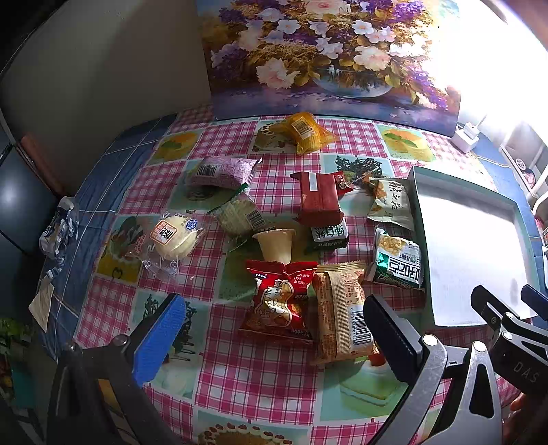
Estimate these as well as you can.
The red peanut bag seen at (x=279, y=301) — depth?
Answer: The camera is 18.2 cm from the red peanut bag seen at (x=279, y=301).
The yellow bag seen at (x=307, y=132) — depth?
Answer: The camera is 29.2 cm from the yellow bag seen at (x=307, y=132).
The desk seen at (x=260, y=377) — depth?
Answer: The camera is 17.6 cm from the desk seen at (x=260, y=377).
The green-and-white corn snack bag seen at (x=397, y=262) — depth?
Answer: The camera is 19.3 cm from the green-and-white corn snack bag seen at (x=397, y=262).
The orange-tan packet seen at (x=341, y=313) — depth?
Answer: The camera is 16.8 cm from the orange-tan packet seen at (x=341, y=313).
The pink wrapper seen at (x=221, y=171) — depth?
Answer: The camera is 28.4 cm from the pink wrapper seen at (x=221, y=171).
